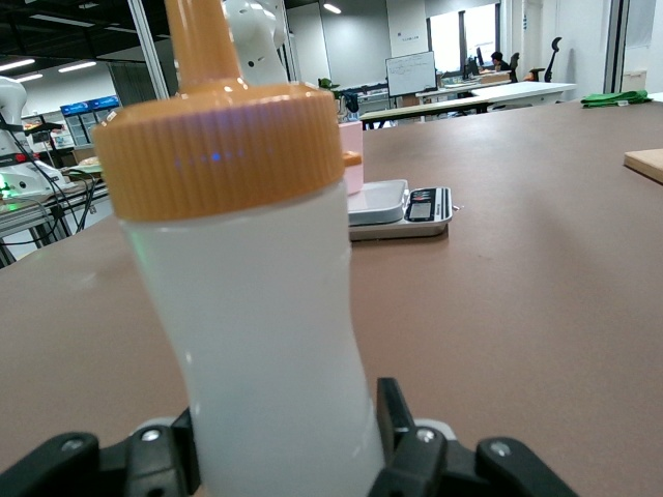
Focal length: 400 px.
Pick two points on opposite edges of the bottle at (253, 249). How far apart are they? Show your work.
True size ~ 4.9 cm
Opposite edges: (138, 268), (347, 235)
Size in pixels = sqrt((347 - 138)**2 + (268 - 235)**2) = 212 px
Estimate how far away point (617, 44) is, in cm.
141.8
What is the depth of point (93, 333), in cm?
34.6
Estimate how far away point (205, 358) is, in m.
0.093
